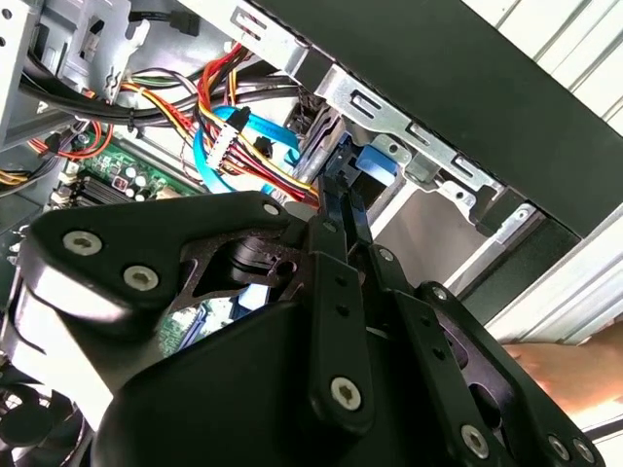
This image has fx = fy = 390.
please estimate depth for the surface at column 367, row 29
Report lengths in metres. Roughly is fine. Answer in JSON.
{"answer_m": 0.12}
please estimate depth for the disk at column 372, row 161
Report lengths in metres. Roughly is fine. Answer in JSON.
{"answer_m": 0.15}
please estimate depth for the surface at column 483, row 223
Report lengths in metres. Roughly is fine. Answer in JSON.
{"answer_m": 0.16}
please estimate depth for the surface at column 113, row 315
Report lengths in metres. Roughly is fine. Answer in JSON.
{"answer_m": 0.07}
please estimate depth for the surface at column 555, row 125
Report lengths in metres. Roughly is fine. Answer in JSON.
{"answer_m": 0.13}
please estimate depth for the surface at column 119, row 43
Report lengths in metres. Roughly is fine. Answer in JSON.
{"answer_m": 0.23}
